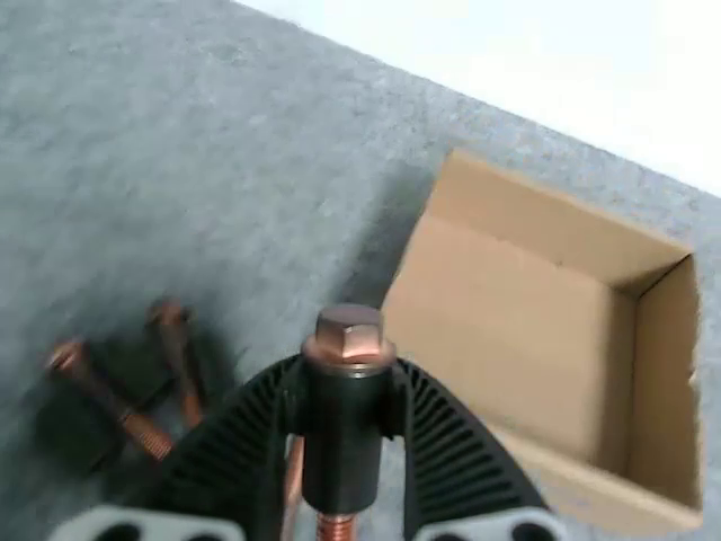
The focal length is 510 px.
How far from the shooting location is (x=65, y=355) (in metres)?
0.225

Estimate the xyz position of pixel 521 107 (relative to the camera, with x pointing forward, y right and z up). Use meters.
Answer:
(0.399, 0.115, 0.128)

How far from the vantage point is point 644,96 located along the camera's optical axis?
362 millimetres

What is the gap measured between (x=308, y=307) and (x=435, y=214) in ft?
0.347

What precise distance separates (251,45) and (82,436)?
0.295m

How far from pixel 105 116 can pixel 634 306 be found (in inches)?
13.80

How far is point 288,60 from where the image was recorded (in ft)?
1.256

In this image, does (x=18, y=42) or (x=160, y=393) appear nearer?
(x=160, y=393)

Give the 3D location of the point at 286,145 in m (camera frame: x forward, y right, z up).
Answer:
(0.336, -0.058, 0.083)

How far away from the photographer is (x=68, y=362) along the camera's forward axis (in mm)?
225

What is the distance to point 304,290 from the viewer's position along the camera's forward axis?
0.280 m

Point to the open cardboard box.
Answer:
(530, 339)

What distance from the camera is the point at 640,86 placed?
0.358 meters

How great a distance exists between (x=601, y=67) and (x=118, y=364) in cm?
35.4

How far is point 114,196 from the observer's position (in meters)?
0.288

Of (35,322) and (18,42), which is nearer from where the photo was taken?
(35,322)

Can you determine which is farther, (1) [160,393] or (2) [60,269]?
(2) [60,269]

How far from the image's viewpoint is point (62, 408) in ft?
0.698
